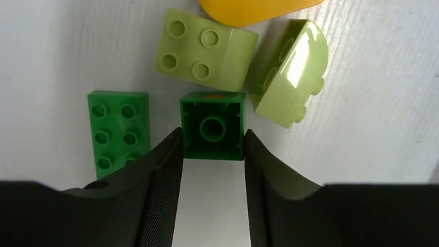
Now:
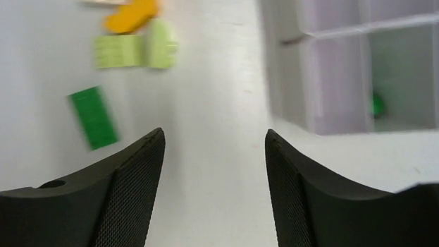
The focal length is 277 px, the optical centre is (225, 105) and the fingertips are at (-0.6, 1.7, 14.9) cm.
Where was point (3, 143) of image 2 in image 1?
out of view
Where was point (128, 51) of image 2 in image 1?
[232, 64]
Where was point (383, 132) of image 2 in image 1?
out of view
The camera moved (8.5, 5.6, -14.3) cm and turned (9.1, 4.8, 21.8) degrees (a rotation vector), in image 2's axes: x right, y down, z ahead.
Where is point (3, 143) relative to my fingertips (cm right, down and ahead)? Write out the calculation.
In image 1: out of view, so can't triangulate
Estimated depth ~ 28.7 cm
Right of the camera ~ -23.3 cm
Down from the camera ~ 4.0 cm
Offset = (right, down, depth) - fingertips = (-23.3, 4.0, 28.7) - (-0.6, 1.7, 14.9) = (-22.7, 2.3, 13.8) cm
Between the fingers? no
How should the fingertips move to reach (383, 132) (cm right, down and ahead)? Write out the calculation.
In image 1: out of view, so can't triangulate
Estimated depth ~ 24.2 cm
Right of the camera ~ 14.0 cm
Down from the camera ~ 2.4 cm
Offset = (right, down, depth) - fingertips = (14.0, 2.4, 24.2) - (-0.6, 1.7, 14.9) = (14.6, 0.7, 9.3) cm
Between the fingers? no
